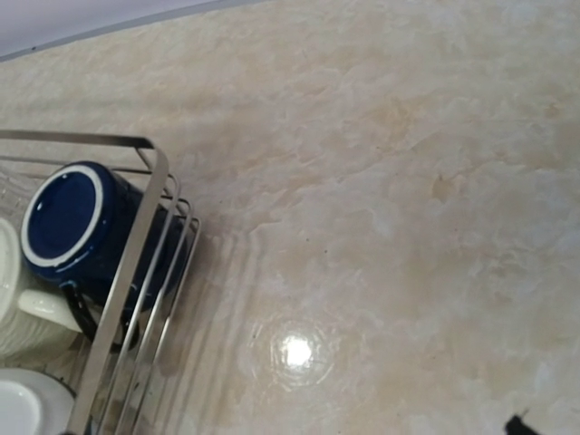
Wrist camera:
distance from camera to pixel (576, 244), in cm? 28.5
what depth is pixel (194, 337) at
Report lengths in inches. 13.3
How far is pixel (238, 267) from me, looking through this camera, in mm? 351
